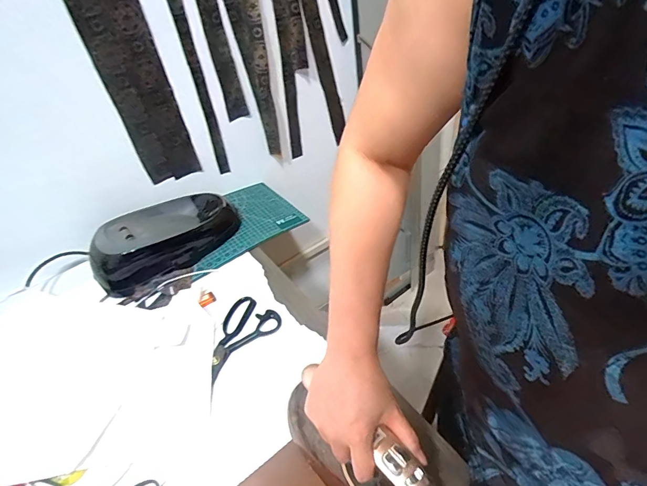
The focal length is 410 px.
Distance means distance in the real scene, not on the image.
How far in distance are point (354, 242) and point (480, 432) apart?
20.1cm

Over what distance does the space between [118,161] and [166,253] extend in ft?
0.68

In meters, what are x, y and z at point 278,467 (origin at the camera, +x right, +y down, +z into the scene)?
(-0.058, 0.290, 0.527)

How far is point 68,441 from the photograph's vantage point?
0.57 metres

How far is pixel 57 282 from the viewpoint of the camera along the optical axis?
2.706 ft

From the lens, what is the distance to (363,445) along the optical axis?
403mm

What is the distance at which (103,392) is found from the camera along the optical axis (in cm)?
61.6

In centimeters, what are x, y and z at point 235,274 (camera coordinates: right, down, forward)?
(-17.5, 6.2, 80.9)

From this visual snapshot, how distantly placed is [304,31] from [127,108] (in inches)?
16.47

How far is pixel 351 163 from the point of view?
1.332ft

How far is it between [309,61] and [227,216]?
0.41m

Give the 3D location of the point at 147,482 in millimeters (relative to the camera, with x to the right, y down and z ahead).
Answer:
(-229, 310, 530)

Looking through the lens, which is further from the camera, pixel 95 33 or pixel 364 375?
pixel 95 33

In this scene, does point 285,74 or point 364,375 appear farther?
point 285,74

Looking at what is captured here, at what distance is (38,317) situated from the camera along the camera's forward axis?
0.75 m

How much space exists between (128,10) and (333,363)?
2.229 ft

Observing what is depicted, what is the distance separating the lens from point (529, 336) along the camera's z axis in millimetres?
197

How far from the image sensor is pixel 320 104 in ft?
3.44

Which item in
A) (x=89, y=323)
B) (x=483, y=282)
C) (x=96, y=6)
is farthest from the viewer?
(x=89, y=323)

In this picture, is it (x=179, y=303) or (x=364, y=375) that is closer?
(x=364, y=375)

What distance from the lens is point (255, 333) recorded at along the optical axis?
691 millimetres

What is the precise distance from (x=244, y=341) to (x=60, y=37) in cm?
62.2

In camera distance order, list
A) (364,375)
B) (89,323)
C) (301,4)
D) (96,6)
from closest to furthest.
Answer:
(364,375), (96,6), (89,323), (301,4)
